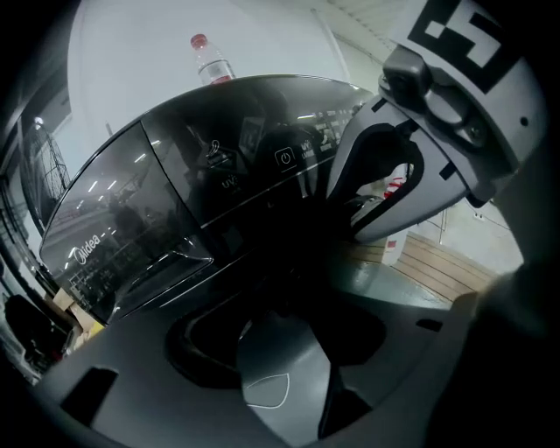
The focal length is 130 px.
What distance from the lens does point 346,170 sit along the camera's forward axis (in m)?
0.10

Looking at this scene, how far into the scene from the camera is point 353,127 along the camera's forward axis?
86mm

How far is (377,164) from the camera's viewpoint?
10.0 centimetres

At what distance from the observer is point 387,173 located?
110 mm
